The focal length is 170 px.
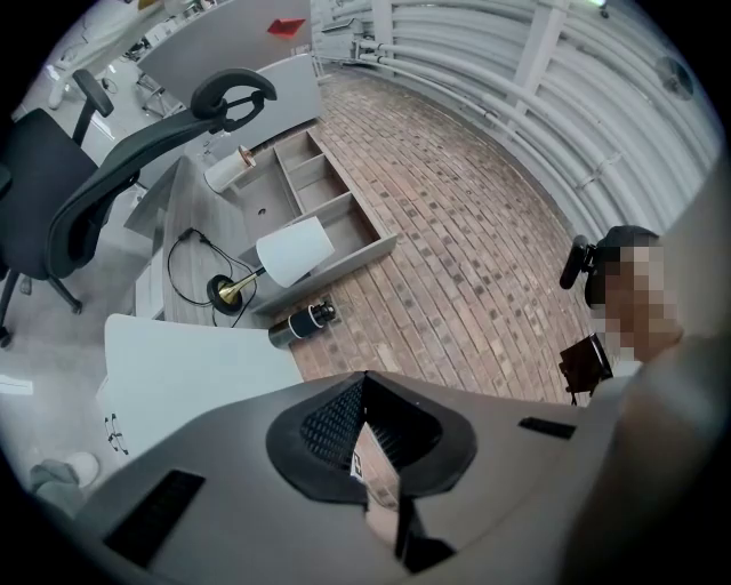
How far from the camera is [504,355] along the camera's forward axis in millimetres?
571

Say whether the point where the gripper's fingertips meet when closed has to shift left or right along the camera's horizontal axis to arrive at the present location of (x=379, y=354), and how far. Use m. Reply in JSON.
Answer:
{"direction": "right", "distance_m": 0.050}

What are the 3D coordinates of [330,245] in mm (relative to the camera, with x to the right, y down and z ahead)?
(-93, -123, 463)

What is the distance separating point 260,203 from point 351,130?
2.727 ft

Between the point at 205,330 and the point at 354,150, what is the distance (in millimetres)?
1185

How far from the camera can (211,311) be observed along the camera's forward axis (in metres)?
0.383

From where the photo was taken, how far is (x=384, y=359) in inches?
24.45

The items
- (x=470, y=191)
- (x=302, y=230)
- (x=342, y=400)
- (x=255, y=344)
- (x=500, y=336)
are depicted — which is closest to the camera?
(x=342, y=400)

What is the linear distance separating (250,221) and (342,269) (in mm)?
647

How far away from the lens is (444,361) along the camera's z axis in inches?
23.45

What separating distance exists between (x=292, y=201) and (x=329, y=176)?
0.234 metres

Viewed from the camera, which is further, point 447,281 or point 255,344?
point 447,281

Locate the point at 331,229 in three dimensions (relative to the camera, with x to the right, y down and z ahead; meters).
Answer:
(-0.144, -0.268, 0.734)

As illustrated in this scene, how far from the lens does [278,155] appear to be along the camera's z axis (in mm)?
757

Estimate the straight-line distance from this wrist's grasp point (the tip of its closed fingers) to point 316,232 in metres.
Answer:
0.398

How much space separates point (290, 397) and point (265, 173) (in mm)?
1277

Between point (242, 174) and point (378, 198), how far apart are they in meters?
0.657

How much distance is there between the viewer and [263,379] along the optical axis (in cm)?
42.8

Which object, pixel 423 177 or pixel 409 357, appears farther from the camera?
pixel 423 177

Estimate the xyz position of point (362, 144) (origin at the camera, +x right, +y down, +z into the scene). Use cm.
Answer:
(-1.1, -93.7, 92.1)

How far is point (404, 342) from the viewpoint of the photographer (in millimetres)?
629

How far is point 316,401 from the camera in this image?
0.222ft

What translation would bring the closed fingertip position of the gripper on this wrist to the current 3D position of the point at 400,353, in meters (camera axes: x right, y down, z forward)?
(0.127, 0.189, 0.510)

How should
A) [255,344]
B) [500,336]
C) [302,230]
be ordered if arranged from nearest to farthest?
[302,230]
[255,344]
[500,336]

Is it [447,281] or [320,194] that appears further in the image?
[320,194]

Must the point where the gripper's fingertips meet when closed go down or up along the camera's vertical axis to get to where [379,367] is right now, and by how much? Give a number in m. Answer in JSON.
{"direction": "down", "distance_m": 0.240}

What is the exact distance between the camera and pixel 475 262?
0.675 meters
